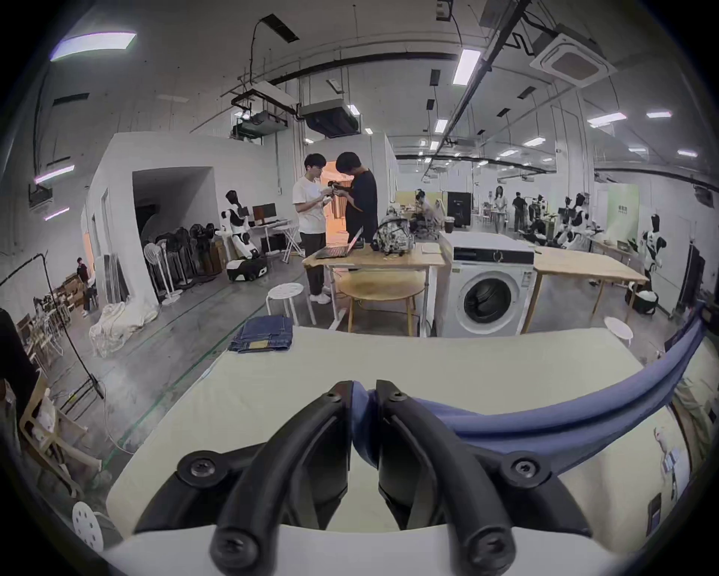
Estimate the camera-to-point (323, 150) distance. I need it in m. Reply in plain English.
Point (323, 150) lies at roughly 5.44 m from the camera.

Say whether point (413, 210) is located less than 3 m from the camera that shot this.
No

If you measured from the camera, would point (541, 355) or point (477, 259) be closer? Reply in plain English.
Comparing point (541, 355) and point (477, 259), the smaller distance from the camera belongs to point (541, 355).

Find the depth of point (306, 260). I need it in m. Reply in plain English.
From where the picture was taken, point (306, 260) is about 1.49 m away.

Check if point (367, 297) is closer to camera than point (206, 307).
Yes

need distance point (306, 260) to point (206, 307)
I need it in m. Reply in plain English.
The distance of point (306, 260) from point (206, 307) is about 2.20 m.

